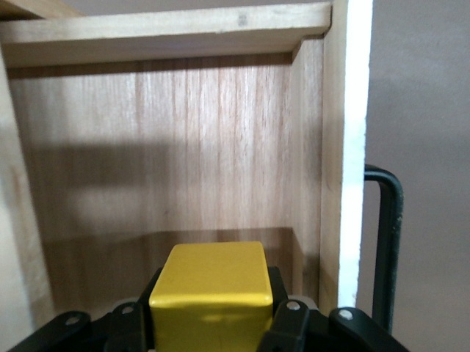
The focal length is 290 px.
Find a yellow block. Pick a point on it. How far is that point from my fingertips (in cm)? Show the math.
Where the fingertips would meet: pixel (218, 280), depth ≈ 16.4 cm
Yellow block: pixel (211, 300), depth ≈ 10.2 cm
Forward = object depth − fingertip depth = 10.2 − 16.4 = -6.2 cm
Right of the fingertips ≈ 0.2 cm
Down from the fingertips ≈ -1.5 cm
Straight-line distance = √(forward² + right² + down²) = √((-6.2)² + 0.2² + (-1.5)²) = 6.4 cm
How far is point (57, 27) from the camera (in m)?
0.107
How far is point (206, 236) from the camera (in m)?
0.148
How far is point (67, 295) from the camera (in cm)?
15.7
